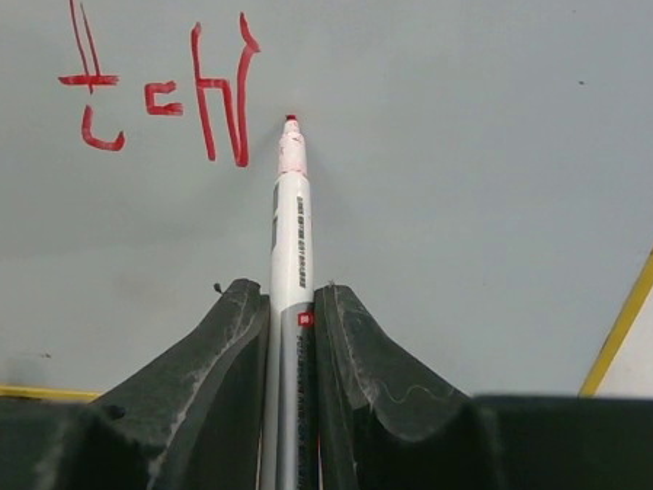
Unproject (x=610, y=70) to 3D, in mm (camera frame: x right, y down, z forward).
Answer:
(83, -51, 186)

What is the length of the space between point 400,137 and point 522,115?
38 millimetres

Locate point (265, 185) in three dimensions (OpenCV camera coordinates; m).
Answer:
(-0.021, -0.020, 0.213)

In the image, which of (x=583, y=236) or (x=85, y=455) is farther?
(x=583, y=236)

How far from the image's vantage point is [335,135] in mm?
201

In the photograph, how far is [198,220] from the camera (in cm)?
22.3

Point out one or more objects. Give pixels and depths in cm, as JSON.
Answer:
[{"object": "marker", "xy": [291, 220], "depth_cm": 16.3}]

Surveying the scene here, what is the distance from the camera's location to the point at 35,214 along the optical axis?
222 millimetres

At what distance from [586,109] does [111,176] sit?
0.509ft

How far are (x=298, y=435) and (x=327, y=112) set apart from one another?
0.11 meters

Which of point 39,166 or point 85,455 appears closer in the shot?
point 85,455

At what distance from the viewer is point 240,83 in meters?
0.19

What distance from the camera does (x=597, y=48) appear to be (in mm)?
182

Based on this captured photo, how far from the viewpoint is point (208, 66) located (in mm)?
186

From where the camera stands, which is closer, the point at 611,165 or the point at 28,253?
the point at 611,165

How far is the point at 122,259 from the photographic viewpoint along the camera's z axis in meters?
0.24

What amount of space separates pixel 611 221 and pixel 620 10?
7.6cm

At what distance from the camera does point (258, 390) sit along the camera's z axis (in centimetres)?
10.4
